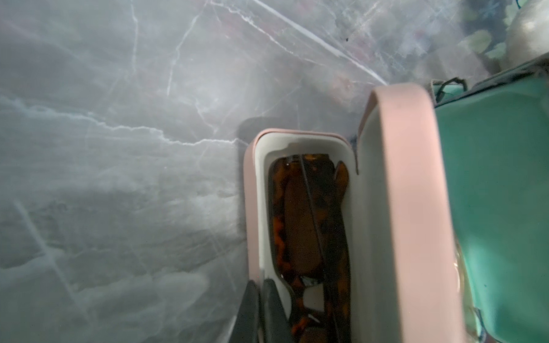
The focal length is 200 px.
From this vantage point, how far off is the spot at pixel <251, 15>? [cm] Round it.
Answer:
13 centimetres
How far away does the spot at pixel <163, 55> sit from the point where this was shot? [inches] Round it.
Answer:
4 inches
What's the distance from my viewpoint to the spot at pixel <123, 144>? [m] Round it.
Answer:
0.09 metres
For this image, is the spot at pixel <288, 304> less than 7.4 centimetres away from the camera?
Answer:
No
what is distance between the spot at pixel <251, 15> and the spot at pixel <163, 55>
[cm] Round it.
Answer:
6 centimetres
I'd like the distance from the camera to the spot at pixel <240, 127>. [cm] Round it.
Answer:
11 centimetres
